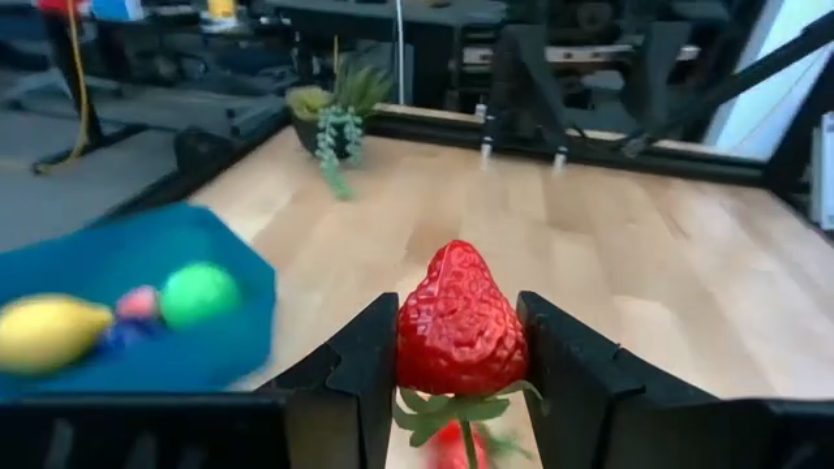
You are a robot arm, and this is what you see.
Question: will need to grip the strawberry at (x=461, y=343), how wide is it
No need to be exact.
Answer: Measured across, the strawberry at (x=461, y=343) comes to 1 in.

Question: Give me the range from the camera to the yellow toy banana at (x=54, y=325). No need to be exact.
Answer: The estimated depth of the yellow toy banana at (x=54, y=325) from the camera is 9 in.

Question: I want the one farther from the camera, the blue tupperware at (x=97, y=262) or the strawberry at (x=461, y=343).
Answer: Comparing how far the blue tupperware at (x=97, y=262) and the strawberry at (x=461, y=343) are from the camera, the farther is the blue tupperware.

